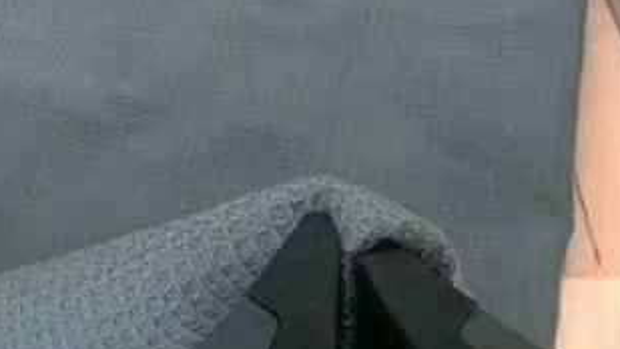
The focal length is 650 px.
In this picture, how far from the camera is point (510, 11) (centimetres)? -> 25.0 centimetres.
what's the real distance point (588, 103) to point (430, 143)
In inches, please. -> 2.3 inches.
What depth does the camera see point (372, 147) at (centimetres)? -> 24.1 centimetres.
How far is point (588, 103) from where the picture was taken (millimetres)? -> 235 millimetres.
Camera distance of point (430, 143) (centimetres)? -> 23.8 centimetres.
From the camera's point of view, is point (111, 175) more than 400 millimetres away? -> No.
